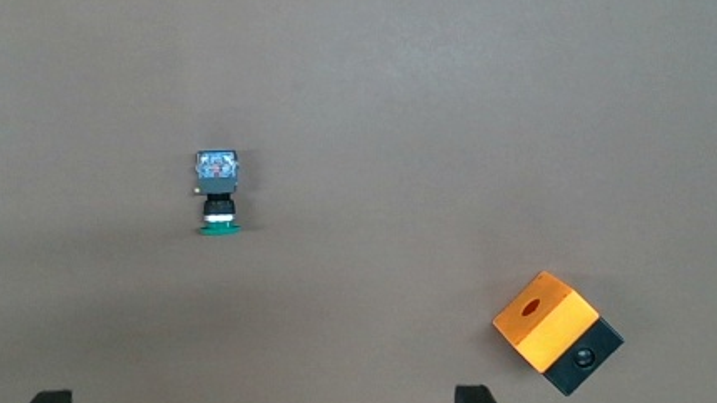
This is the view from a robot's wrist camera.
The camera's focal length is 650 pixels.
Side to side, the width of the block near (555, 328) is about 9.1 cm.
